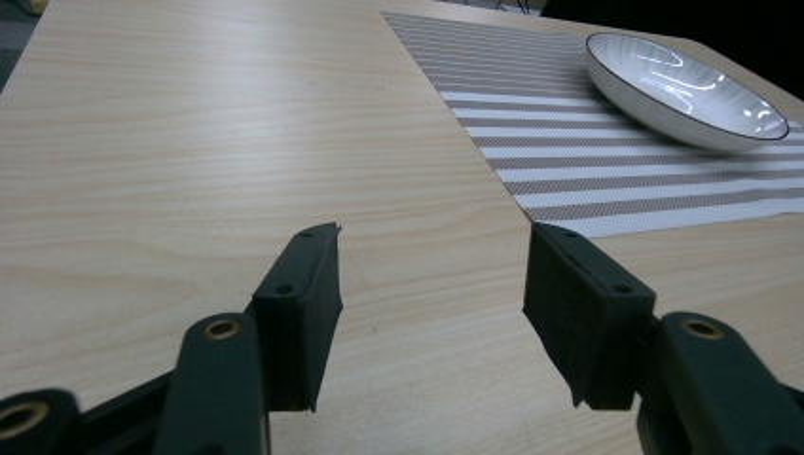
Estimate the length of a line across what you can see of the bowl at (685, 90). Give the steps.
True span ~ 16.6 cm
Opposite edges: (586, 54), (777, 139)
Apparent span = sqrt((777 - 586)**2 + (139 - 54)**2) = 209 px
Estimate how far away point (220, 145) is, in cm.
21.0
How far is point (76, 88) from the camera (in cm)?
21.4
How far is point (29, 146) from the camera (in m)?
0.179
